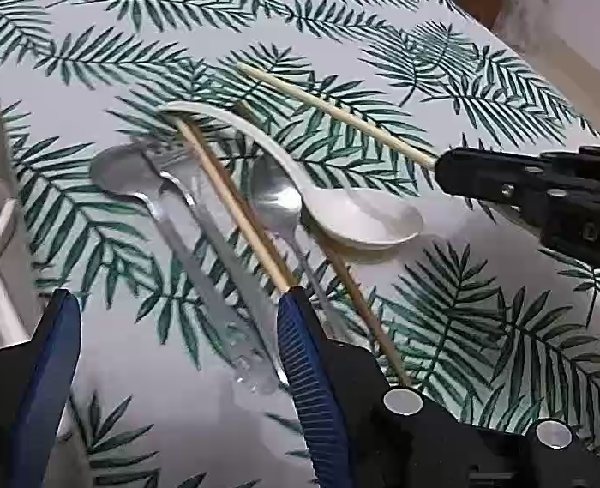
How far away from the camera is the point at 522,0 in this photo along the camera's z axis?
5.097ft

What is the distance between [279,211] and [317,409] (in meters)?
0.21

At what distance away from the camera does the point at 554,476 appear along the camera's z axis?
64mm

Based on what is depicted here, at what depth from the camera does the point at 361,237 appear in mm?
281

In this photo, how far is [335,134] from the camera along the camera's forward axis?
0.34m

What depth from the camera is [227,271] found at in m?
0.26

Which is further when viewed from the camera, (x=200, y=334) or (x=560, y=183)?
(x=200, y=334)

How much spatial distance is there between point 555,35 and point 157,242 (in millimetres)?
1884

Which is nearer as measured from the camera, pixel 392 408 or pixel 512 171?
pixel 392 408

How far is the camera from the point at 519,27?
1600mm

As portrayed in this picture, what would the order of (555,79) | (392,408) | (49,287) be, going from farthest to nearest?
(555,79), (49,287), (392,408)

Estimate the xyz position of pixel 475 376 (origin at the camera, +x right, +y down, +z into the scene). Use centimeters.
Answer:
(9.2, 6.9, 25.7)

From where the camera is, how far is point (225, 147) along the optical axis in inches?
12.17

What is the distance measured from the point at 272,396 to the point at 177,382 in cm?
4.1

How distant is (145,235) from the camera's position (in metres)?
0.26

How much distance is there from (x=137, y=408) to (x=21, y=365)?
130 mm

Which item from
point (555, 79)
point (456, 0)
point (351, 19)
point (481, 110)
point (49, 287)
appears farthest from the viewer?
point (555, 79)

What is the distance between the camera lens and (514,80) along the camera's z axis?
0.46 meters

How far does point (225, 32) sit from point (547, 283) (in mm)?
300

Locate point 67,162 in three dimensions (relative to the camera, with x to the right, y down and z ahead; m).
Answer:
(-0.129, -0.044, 0.272)

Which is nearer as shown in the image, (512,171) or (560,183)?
(560,183)

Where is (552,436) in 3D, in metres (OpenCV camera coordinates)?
(0.040, 0.030, 0.072)
